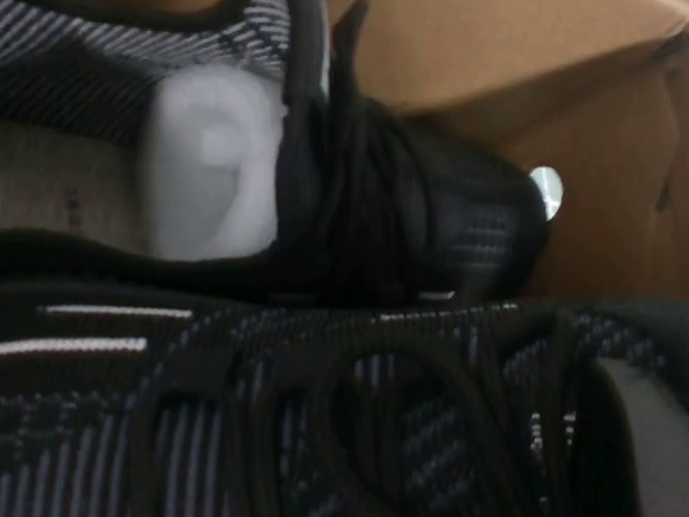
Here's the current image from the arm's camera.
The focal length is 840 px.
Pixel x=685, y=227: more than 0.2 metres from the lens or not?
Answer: yes
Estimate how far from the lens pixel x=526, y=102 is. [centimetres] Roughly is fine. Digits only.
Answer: 31
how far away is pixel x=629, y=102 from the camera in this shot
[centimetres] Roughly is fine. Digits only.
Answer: 30
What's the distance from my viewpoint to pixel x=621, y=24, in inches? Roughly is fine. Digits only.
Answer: 11
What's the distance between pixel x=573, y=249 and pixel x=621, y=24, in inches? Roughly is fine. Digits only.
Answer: 3
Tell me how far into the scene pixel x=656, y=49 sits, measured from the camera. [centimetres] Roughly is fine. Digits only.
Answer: 29
